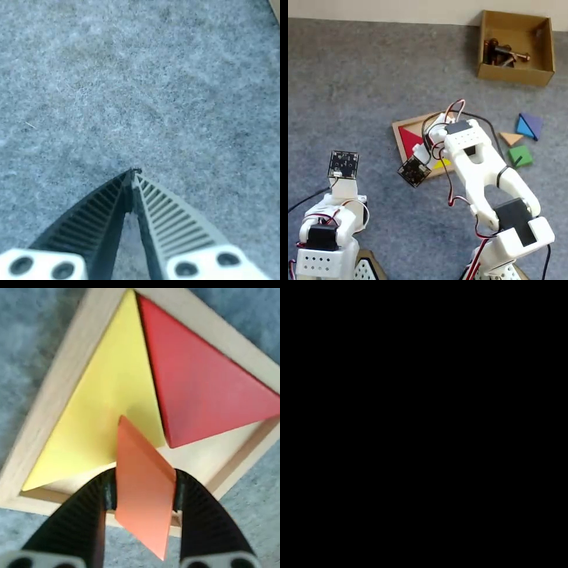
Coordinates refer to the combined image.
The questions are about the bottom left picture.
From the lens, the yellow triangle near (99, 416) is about 10.8 centimetres away.
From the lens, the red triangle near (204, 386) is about 11.1 centimetres away.
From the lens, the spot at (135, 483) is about 11.3 centimetres away.
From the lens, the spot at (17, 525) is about 14.3 centimetres away.
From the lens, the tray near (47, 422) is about 10.5 centimetres away.
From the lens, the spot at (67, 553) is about 7.7 centimetres away.
